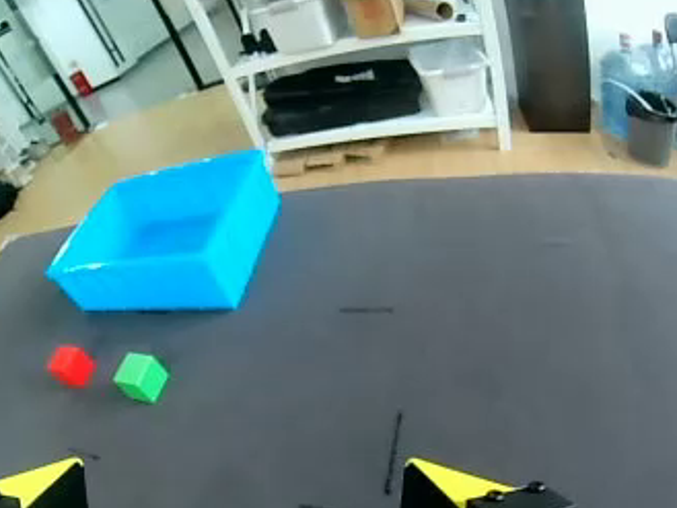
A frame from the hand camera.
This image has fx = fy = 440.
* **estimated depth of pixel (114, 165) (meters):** 2.84
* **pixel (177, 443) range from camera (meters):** 0.30
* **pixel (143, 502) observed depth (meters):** 0.26
